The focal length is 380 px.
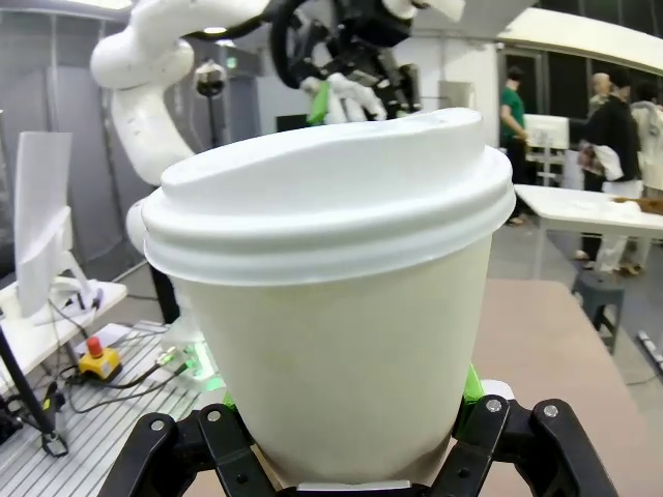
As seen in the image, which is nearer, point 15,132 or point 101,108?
point 15,132

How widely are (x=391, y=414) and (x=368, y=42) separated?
14.37 inches

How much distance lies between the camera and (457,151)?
61 millimetres

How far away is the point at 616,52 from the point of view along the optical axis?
4098 mm

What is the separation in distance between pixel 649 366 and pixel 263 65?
20.685 feet

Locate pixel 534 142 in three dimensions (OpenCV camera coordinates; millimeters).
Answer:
(2514, -1414, 4074)

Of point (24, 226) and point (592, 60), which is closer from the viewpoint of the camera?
point (24, 226)

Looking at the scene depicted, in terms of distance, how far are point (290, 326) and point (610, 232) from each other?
1604mm

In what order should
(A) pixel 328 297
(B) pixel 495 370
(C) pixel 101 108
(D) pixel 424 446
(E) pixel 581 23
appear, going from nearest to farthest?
(A) pixel 328 297, (D) pixel 424 446, (B) pixel 495 370, (C) pixel 101 108, (E) pixel 581 23

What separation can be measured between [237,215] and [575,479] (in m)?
0.089

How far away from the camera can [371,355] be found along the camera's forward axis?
67 millimetres

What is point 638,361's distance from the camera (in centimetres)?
158.2

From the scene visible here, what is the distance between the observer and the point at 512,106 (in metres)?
3.506

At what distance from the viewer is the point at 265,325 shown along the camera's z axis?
0.065 m

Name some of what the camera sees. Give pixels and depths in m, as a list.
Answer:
- cup (332, 312): 0.062 m

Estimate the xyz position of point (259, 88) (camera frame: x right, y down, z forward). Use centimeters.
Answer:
(-115.9, -271.8, 564.0)

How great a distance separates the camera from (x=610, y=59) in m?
4.262

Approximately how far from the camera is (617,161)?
2.112 m
